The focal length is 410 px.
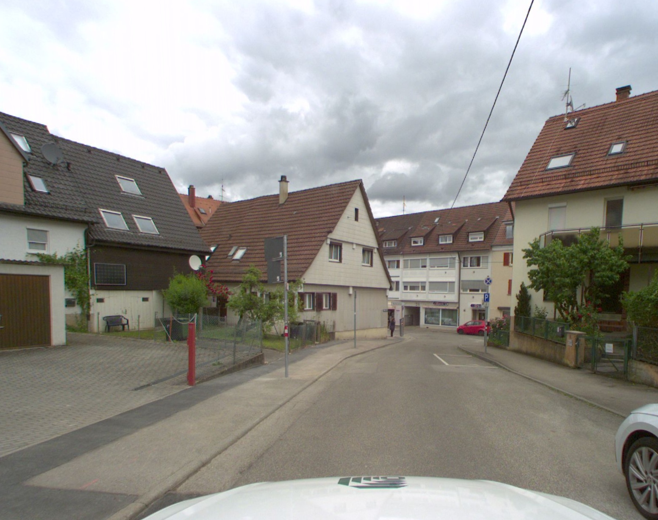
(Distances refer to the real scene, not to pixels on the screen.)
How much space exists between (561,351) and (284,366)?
9.72 meters

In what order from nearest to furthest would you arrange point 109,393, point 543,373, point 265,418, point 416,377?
1. point 265,418
2. point 109,393
3. point 416,377
4. point 543,373

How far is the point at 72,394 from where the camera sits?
7.73 m

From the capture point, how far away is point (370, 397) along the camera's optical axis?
799cm

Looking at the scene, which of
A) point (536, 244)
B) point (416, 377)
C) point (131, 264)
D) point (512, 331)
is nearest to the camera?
point (416, 377)

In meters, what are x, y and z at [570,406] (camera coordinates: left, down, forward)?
(-4.67, 2.75, 7.22)

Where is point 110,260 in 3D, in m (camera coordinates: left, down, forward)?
(11.00, 0.15, 22.32)

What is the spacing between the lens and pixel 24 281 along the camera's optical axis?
12714 mm

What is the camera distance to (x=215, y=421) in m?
5.99

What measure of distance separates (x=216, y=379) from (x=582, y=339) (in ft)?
37.3

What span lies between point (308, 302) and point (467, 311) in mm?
26872

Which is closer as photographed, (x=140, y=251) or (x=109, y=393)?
(x=109, y=393)

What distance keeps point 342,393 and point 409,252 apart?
1732 inches

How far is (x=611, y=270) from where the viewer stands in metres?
14.3

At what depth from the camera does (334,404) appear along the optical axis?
288 inches

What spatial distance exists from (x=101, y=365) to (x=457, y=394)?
8724 millimetres

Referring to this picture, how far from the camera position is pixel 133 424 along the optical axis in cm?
567

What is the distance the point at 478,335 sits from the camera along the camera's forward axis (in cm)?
4133

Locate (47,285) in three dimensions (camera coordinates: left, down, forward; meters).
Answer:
(8.33, 0.85, 13.15)

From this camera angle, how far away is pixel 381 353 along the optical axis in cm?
1932

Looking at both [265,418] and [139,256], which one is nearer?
[265,418]

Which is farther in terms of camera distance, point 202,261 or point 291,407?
point 202,261

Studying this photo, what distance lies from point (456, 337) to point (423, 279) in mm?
13319
